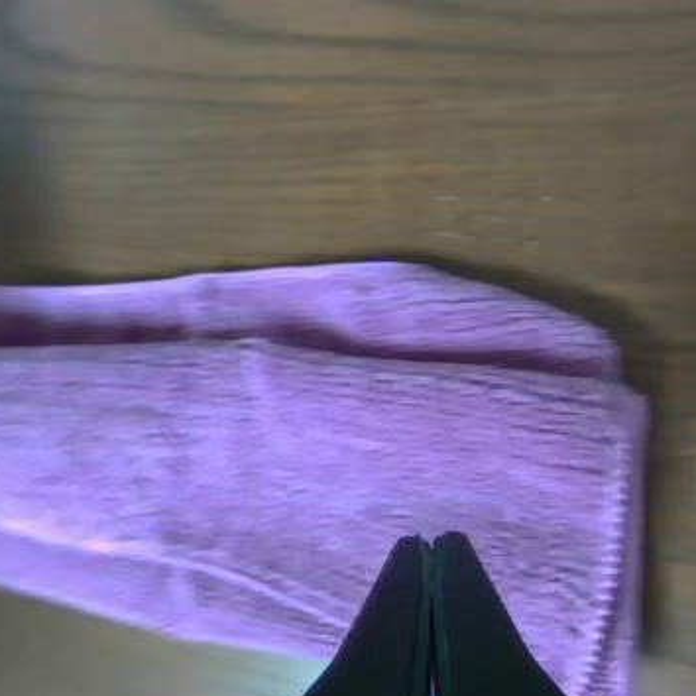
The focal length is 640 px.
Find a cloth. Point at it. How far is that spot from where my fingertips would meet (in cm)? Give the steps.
Where the fingertips would meet: pixel (421, 585), depth: about 9.5 cm
Cloth: pixel (254, 453), depth: about 19.7 cm
Ahead = object depth - fingertip depth = 19.7 - 9.5 = 10.2 cm
Right of the fingertips: about -5.2 cm
Down from the fingertips: about -0.3 cm
Distance = sqrt(ahead^2 + right^2 + down^2) = sqrt(10.2^2 + (-5.2)^2 + (-0.3)^2) = 11.5 cm
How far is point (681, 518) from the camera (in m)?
0.17
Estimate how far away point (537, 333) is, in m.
0.18
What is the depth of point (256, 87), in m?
0.25
